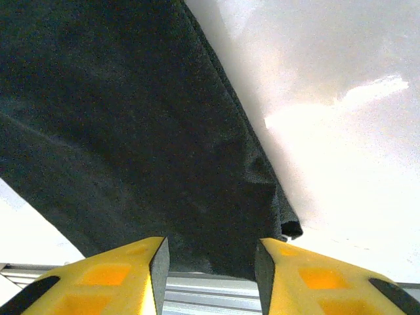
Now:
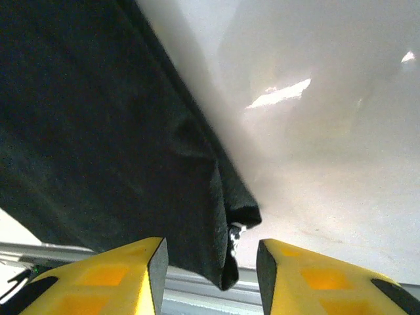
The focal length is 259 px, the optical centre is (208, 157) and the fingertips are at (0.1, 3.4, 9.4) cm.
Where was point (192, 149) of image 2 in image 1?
[260, 178]
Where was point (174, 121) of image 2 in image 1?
[249, 159]
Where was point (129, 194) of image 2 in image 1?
[194, 214]
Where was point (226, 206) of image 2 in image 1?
[280, 221]
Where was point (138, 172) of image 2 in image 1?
[204, 196]
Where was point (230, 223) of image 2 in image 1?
[278, 235]
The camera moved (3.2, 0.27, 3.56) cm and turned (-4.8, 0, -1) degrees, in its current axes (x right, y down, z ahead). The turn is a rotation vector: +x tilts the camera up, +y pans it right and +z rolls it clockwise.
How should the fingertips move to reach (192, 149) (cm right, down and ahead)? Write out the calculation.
Match in image 1: (260, 178)
Lens distortion: small
Corrected for the turn = (260, 178) rotated by (4.8, 0, 1) degrees = (260, 157)
Parallax in x = 260 - 192 = 68 px
Pixels from centre = 260 - 208 = 52 px
Depth = (focal length · move right - pixels from centre · move ahead) / parallax = (259 · 3.2 - 52 · 3.56) / 68 = (828.8 - 185.12) / 68 = 643.68 / 68 = 9.5 cm
Right of the camera = (x - centre x) · depth / focal length = (192 - 208) · 9.5 / 259 = -0.6 cm
Down from the camera = (y - centre y) · depth / focal length = (149 - 157) · 9.5 / 259 = -0.3 cm
From the fingertips = (right, down, depth) - fingertips = (-0.6, -0.3, 9.5) - (0.1, 3.4, 9.4) = (-0.7, -3.7, 0.1) cm
Between the fingers? no
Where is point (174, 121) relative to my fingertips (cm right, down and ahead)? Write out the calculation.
Match in image 1: (249, 159)
Lens distortion: small
Corrected for the turn = (249, 159) rotated by (4.8, 0, 1) degrees = (249, 138)
Parallax in x = 249 - 174 = 75 px
Pixels from centre = 249 - 208 = 41 px
Depth = (focal length · move right - pixels from centre · move ahead) / parallax = (259 · 3.2 - 41 · 3.56) / 75 = (828.8 - 145.96) / 75 = 682.84 / 75 = 9.1 cm
Right of the camera = (x - centre x) · depth / focal length = (174 - 208) · 9.1 / 259 = -1.2 cm
Down from the camera = (y - centre y) · depth / focal length = (121 - 157) · 9.1 / 259 = -1.3 cm
From the fingertips = (right, down, depth) - fingertips = (-1.2, -1.3, 9.1) - (0.1, 3.4, 9.4) = (-1.3, -4.7, -0.3) cm
Between the fingers? no
